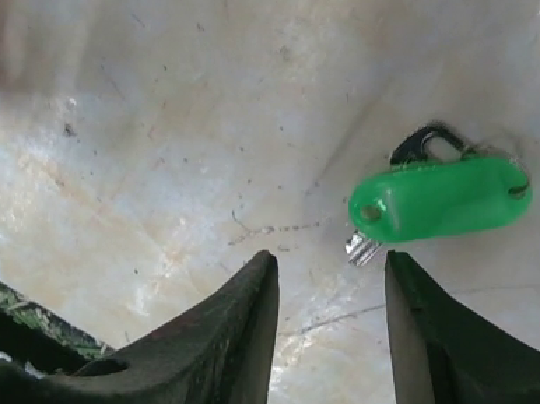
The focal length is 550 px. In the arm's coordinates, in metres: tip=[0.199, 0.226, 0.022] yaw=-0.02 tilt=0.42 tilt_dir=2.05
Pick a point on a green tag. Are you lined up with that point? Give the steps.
Green tag: at (418, 202)
Going straight down, the gripper lands at: (345, 230)
Gap right in the image ≈ 0.021 m
Gap up in the image ≈ 0.016 m
Image right, in the arm's axes = (cos(yaw), sin(yaw)) = (cos(-0.02), sin(-0.02)) = (1.000, -0.020)
Image up, in the arm's axes = (-sin(yaw), cos(yaw)) = (0.020, 1.000)
Move = gap right × image right + gap up × image up = 0.021 × (1.000, -0.020) + 0.016 × (0.020, 1.000) = (0.021, 0.016) m
Target = tip + move = (0.199, 0.226) + (0.021, 0.016) = (0.220, 0.242) m
Distance to move = √(0.021² + 0.016²) = 0.026 m
Lined up (within 0.02 m)? 0.026 ≥ 0.02, so no
